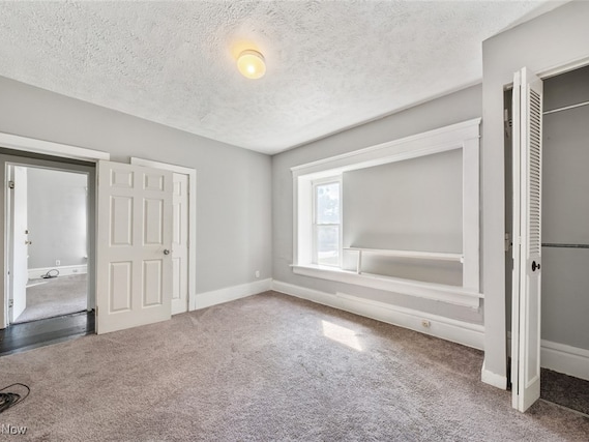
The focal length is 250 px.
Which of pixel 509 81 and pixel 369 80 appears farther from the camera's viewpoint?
pixel 369 80

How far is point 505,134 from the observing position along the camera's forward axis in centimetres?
194

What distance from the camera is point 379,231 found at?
3.49 meters

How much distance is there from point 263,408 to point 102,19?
293 centimetres

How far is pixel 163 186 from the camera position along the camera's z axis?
11.3ft

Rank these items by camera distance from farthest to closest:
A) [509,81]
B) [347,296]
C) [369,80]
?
[347,296], [369,80], [509,81]

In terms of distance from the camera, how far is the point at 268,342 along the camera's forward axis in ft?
8.88

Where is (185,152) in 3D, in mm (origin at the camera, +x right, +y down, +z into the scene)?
(-1652, -1047, 3840)

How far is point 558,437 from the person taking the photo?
4.61 feet

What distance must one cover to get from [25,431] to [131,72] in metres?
2.82

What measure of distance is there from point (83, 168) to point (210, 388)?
3.81m

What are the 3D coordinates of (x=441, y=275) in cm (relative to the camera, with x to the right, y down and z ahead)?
(178, 66, 293)

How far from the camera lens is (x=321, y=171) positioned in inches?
159

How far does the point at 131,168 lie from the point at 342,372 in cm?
335

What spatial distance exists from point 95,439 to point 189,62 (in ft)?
9.18

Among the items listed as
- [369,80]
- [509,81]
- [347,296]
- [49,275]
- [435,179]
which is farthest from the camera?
[49,275]

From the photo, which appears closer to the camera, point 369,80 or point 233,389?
point 233,389

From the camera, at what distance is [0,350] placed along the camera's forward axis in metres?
2.62

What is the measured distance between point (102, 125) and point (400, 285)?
13.7 feet

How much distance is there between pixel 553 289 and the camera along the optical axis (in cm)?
211

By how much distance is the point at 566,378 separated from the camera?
6.39 ft

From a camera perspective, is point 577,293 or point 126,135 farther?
point 126,135

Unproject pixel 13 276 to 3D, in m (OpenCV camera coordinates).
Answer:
(-3.74, 0.75, 3.41)
